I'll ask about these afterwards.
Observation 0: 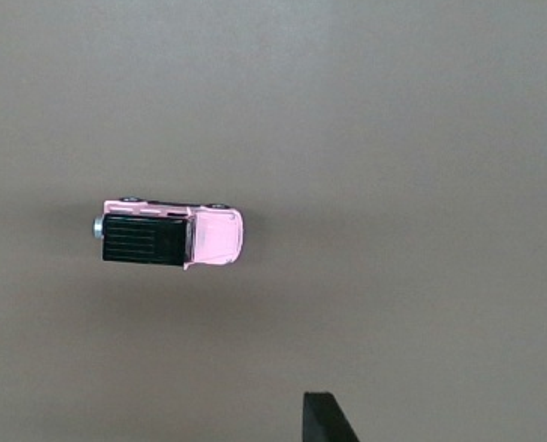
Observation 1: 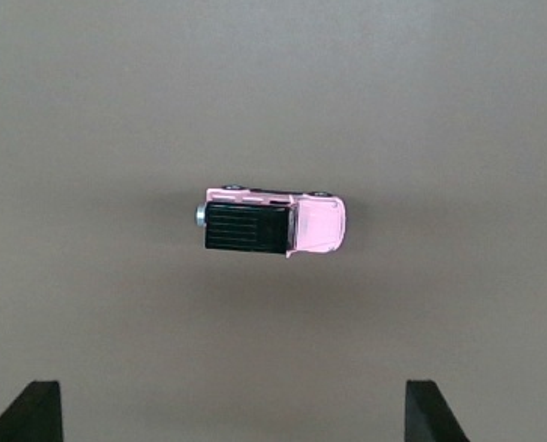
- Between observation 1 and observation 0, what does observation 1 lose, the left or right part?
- Right
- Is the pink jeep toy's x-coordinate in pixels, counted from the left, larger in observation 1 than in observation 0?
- Yes
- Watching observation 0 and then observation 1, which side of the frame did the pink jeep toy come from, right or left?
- Left
